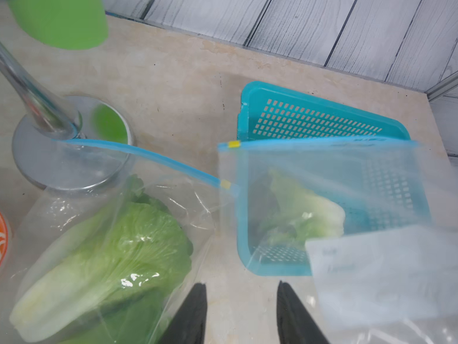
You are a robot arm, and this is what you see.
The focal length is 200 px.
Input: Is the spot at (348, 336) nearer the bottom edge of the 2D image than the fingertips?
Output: yes
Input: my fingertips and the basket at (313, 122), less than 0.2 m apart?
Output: no
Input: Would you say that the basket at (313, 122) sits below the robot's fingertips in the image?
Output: no
